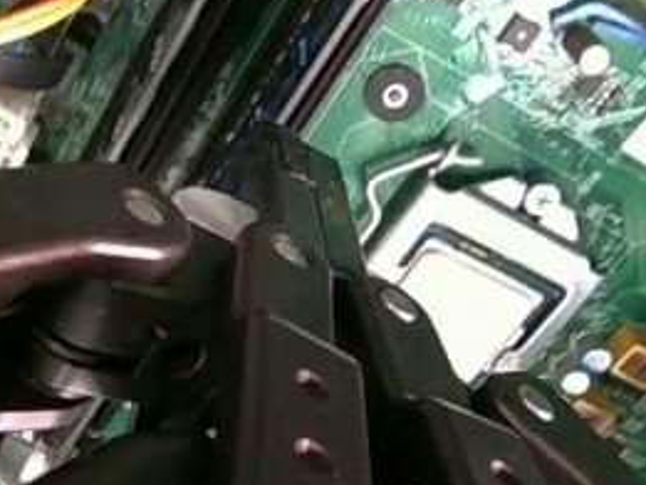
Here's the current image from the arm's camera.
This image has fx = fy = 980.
Query: Need depth of the spot at pixel (16, 142) from the camera. [centimetres] Roughly is fine.
Result: From the viewpoint of this photo, the spot at pixel (16, 142) is 17 centimeters away.
Query: What's the depth to the spot at pixel (624, 152) (centimetres)? Roughly is fine.
Result: The camera is separated from the spot at pixel (624, 152) by 21 centimeters.
Query: How much distance separates the camera from the spot at pixel (572, 149) (centimetres)? Roughly is fine.
Result: From the lens, the spot at pixel (572, 149) is about 21 centimeters away.
Query: How far from the camera would you say the spot at pixel (204, 90) is (centimetres)? Roughly is fine.
Result: Looking through the camera, the spot at pixel (204, 90) is about 19 centimeters away.
Query: Which one's nearer, the spot at pixel (407, 33) or the spot at pixel (473, 322)?
Result: Checking the spot at pixel (407, 33) against the spot at pixel (473, 322), the one with less depth is the spot at pixel (407, 33).
Query: How far back from the lens is the spot at pixel (384, 325) (centimetres)? Roughly is fine.
Result: Looking through the camera, the spot at pixel (384, 325) is about 13 centimeters away.
